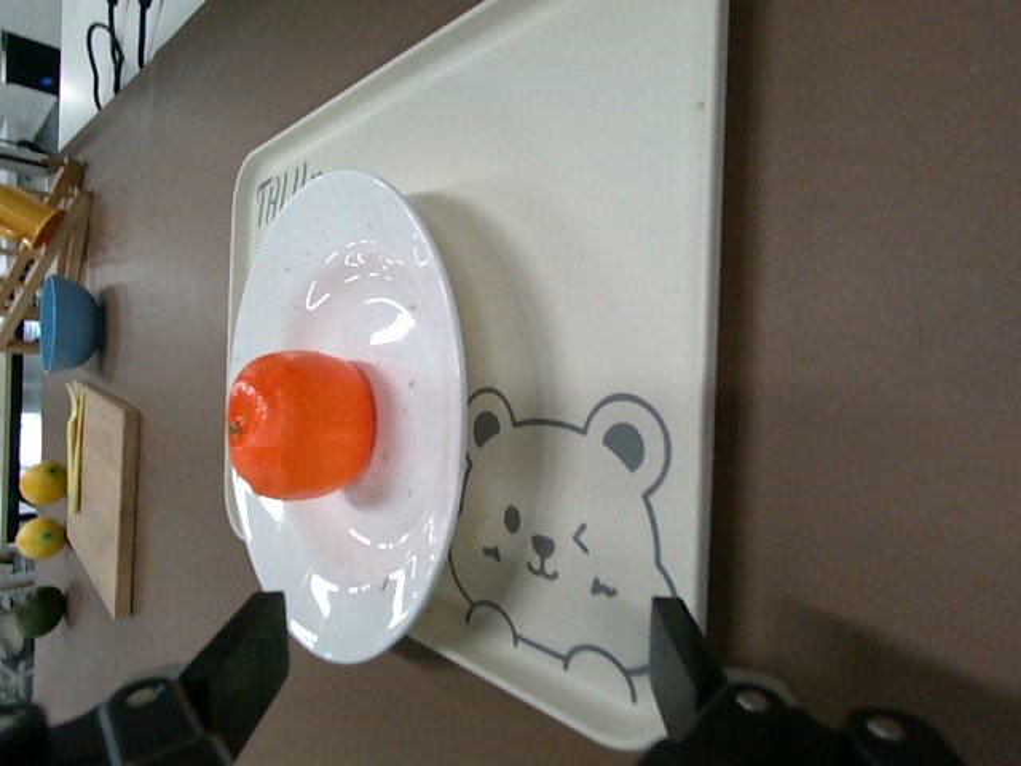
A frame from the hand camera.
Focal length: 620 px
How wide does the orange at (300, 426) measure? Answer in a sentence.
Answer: The physical width of the orange at (300, 426) comes out to 2.6 in.
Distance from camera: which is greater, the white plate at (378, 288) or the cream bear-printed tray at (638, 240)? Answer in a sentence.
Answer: Between the white plate at (378, 288) and the cream bear-printed tray at (638, 240), the one lying at greater depth is the white plate.
